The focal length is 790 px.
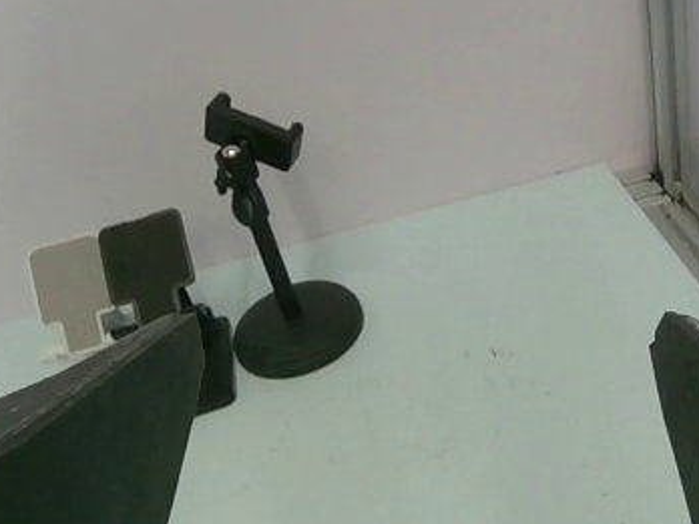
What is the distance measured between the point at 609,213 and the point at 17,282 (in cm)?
57.7

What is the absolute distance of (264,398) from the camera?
62.5cm

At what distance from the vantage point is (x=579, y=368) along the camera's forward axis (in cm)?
55.9

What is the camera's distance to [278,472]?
560mm

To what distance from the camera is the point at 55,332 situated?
30.63 inches

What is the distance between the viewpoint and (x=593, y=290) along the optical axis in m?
0.622

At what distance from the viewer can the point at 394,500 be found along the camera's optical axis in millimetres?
512

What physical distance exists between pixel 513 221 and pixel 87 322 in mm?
382

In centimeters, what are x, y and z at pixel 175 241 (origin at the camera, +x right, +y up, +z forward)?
(-13.6, 1.6, 64.0)

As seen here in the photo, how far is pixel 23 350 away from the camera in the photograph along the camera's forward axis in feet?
2.525

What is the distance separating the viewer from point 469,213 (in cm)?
76.4

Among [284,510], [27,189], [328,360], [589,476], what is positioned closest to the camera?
[589,476]

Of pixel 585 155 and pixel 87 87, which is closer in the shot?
pixel 87 87

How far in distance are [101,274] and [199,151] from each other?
154 mm

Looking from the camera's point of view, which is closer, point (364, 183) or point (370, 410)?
point (370, 410)

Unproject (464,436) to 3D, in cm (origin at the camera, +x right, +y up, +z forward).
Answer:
(8.0, -12.0, 53.8)

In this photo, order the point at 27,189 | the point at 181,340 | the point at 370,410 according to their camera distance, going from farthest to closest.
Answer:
1. the point at 27,189
2. the point at 370,410
3. the point at 181,340

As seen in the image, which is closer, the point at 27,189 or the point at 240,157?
the point at 240,157

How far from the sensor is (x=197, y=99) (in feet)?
2.350

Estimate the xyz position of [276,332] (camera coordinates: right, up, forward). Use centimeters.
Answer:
(-5.9, -5.8, 66.4)

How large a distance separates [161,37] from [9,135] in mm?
167

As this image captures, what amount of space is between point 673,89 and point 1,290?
0.682m

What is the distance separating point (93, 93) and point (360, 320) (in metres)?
0.307
